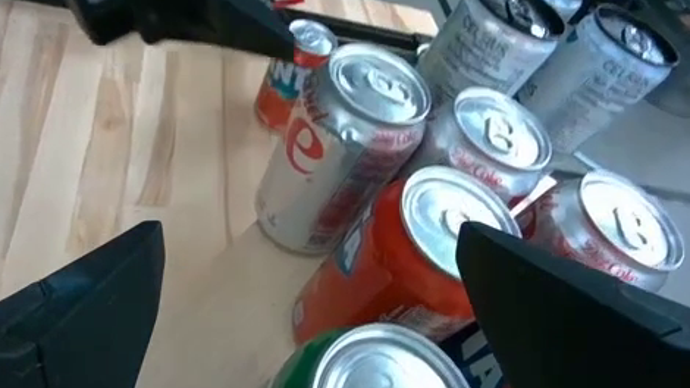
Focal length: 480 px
Prompt: If you convert top-origin pixel y to y-up coordinates using y' = height - y, which has the larger y', the silver lid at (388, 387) or the silver Diet Coke can at (596, 221)? Format: JSON
Response: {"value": "the silver Diet Coke can"}

Prompt: Should I advise someone starting from the silver lid to search to the right in the image for the silver Diet Coke can at (596, 221)? Format: JSON
Response: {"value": "yes"}

Prompt: If the silver lid drifted to the right in the image and the silver Diet Coke can at (596, 221) didn't move, would the two get closer horizontally? Format: JSON
Response: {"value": "yes"}

Prompt: If the camera were focused on the silver Diet Coke can at (596, 221), would switching to the silver lid mean focusing farther away? Format: JSON
Response: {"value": "no"}

Prompt: If objects were handed over in order from the top of the image to the bottom, which of the orange can at (388, 279) or the silver lid would be handed over first? Format: JSON
Response: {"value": "the orange can"}

